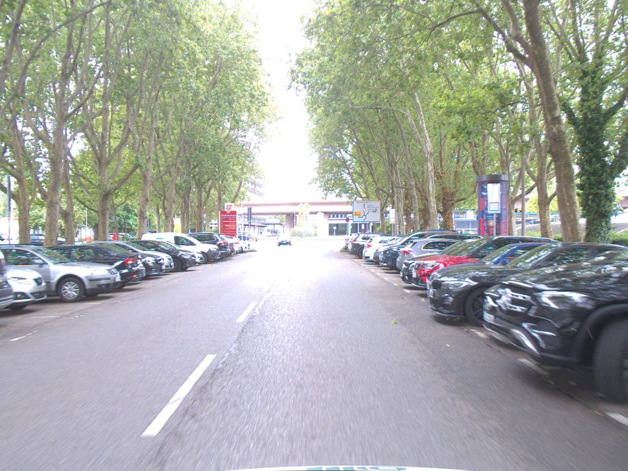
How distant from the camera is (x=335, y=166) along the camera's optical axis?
2611 inches

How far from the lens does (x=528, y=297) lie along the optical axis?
643 cm

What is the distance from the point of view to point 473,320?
10934mm

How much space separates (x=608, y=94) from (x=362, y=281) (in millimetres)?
26636

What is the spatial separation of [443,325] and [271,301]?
487 centimetres

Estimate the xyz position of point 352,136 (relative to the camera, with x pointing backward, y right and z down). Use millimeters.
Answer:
(-63706, 3839, -9467)

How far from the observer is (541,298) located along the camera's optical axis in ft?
20.7

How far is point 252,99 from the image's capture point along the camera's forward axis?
5549cm

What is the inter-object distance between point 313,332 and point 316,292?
6.81m

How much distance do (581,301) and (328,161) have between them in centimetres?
6312

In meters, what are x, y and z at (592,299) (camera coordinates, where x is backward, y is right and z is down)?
(-5.97, 2.63, 0.58)

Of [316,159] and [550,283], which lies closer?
[550,283]

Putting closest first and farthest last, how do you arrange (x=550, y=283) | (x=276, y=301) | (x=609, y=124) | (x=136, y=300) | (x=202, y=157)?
(x=550, y=283) < (x=276, y=301) < (x=136, y=300) < (x=609, y=124) < (x=202, y=157)

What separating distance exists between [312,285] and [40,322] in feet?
28.7

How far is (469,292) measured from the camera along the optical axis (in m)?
10.8

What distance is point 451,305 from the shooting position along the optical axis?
35.9ft

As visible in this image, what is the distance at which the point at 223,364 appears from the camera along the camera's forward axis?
7.54 m

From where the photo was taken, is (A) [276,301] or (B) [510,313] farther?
(A) [276,301]

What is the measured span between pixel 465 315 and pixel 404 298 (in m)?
4.43

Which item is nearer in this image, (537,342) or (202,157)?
(537,342)

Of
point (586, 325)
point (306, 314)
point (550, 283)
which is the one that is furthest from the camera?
point (306, 314)

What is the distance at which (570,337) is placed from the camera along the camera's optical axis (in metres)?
6.00

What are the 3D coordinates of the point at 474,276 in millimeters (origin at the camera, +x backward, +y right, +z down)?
(-10871, 2762, 681)
